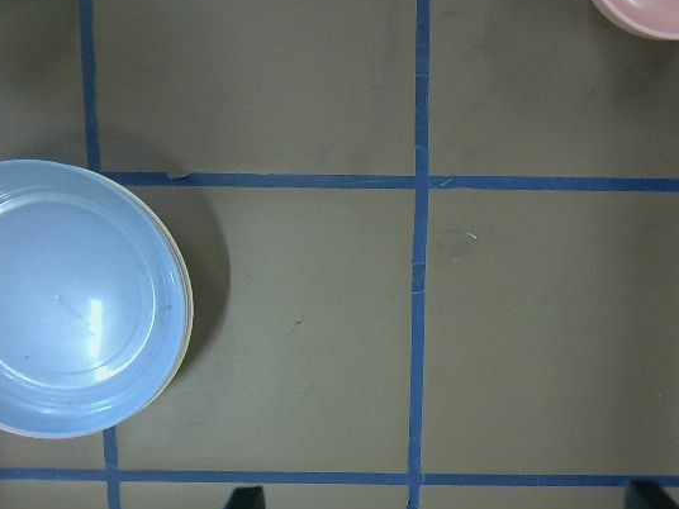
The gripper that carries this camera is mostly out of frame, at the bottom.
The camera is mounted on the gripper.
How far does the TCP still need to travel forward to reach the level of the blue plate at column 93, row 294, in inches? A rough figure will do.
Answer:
11 in from the fingertips.
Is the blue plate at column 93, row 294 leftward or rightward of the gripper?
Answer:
Left.
